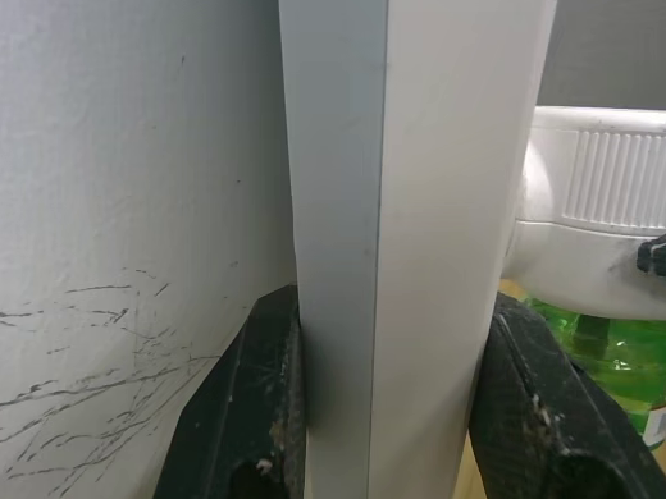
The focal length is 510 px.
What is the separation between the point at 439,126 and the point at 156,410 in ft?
0.257

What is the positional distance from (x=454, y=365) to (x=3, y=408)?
66 mm

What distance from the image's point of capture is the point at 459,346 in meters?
0.073

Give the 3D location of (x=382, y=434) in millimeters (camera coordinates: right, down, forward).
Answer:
(7, 28, 77)

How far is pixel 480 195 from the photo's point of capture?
64mm

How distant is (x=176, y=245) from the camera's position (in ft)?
0.310

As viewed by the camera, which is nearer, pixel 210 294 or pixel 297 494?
pixel 297 494

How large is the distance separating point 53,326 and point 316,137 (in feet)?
0.165

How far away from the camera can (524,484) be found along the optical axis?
6.3 centimetres

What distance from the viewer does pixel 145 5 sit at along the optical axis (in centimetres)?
7.8

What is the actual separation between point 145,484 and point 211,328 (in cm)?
3.4

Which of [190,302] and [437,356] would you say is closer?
[437,356]

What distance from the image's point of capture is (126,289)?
0.087m

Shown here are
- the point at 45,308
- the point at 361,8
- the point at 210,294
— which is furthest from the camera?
the point at 210,294

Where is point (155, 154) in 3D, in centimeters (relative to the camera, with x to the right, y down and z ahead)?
(-3.0, -1.6, 8.6)

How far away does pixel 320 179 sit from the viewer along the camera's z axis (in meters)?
0.065

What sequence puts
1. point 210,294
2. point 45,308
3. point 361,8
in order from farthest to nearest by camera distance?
1. point 210,294
2. point 45,308
3. point 361,8

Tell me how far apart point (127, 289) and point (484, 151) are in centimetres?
6.3

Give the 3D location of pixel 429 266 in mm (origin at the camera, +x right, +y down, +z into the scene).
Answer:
(12, 2, 66)

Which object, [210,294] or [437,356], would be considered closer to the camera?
[437,356]

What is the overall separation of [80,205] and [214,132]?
0.030 m

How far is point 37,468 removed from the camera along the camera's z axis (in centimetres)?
8.0

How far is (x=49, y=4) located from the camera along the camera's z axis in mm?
66
